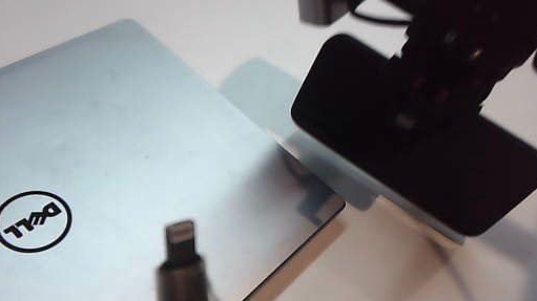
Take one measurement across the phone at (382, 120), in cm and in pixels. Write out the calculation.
True size ≈ 15.8 cm
Endpoints: (308, 75), (518, 204)
Size in pixels = √((518 - 308)² + (204 - 75)²) = 246 px
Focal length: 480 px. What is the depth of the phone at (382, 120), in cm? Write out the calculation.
Distance from the camera = focal length × true size / size in pixels = 480 × 15.8 / 246 = 30.8 cm
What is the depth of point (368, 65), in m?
0.31
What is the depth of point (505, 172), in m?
0.30
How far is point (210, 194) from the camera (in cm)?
30.3
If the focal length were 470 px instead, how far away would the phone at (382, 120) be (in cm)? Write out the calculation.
Distance from the camera = focal length × true size / size in pixels = 470 × 15.8 / 246 = 30.2 cm
